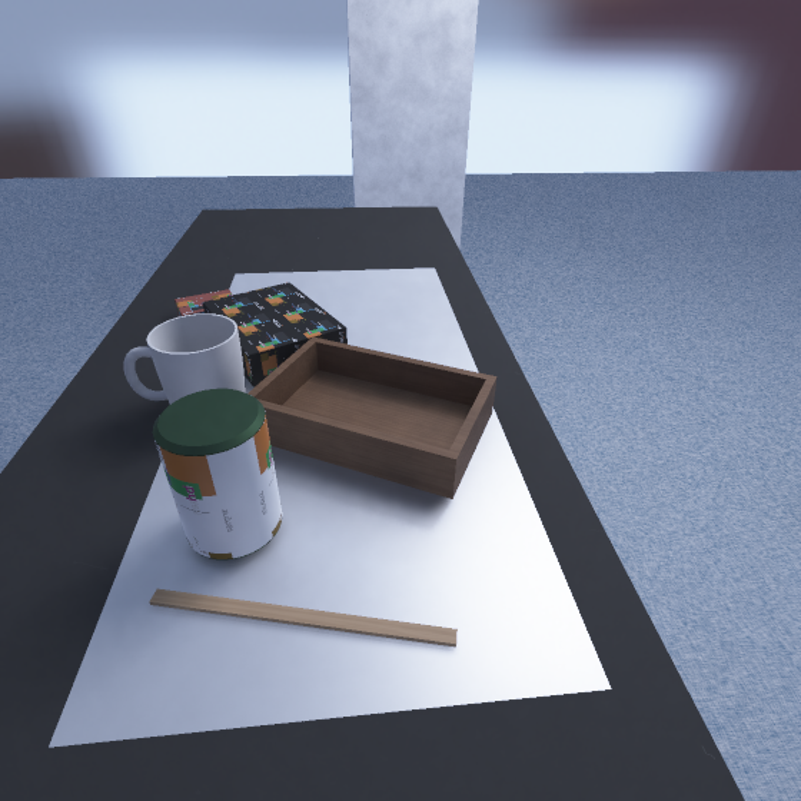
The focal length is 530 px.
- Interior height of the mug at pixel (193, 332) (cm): 8
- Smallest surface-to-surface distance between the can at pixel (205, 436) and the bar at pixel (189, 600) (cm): 3
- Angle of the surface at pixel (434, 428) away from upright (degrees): 90
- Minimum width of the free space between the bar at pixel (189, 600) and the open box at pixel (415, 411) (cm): 12
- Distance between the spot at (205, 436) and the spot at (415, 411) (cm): 24
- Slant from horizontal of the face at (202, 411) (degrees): 0
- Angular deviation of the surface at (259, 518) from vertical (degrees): 0
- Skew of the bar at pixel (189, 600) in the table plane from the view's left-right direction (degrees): 8
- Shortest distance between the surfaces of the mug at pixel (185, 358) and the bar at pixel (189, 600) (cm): 19
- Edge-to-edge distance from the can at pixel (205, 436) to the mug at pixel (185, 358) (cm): 10
